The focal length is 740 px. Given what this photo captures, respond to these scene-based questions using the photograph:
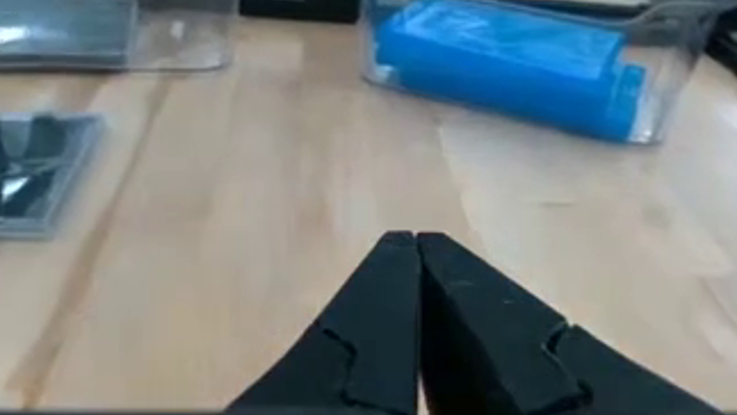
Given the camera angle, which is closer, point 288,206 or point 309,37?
point 288,206

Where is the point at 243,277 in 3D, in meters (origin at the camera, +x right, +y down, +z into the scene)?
(-0.059, 0.032, 0.351)

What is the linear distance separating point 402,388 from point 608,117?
0.48m

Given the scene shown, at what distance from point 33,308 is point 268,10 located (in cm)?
43.4

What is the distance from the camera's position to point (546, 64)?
51.5 centimetres

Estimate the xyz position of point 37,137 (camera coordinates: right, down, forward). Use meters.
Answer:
(-0.198, -0.042, 0.437)

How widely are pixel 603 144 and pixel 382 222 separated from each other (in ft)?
0.66

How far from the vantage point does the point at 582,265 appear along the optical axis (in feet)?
1.27

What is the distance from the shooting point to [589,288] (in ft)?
1.22

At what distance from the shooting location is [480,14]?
1.876ft

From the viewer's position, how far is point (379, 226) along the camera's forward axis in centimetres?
40.0

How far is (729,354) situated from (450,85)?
273mm

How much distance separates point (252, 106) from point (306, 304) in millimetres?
215

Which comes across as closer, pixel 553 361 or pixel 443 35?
pixel 553 361

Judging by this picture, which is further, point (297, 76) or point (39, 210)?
point (297, 76)

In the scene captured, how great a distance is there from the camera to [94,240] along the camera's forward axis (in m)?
0.36

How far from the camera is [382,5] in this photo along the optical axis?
55.8 cm

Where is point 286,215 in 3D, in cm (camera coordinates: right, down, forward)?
(-4.4, 0.4, 40.0)

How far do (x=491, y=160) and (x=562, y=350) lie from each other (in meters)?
0.42

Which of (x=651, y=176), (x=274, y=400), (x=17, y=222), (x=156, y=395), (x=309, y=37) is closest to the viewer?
(x=274, y=400)

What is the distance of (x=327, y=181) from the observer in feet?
1.43

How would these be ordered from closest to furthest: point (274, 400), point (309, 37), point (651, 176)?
point (274, 400)
point (651, 176)
point (309, 37)

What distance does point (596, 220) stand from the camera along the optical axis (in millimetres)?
428
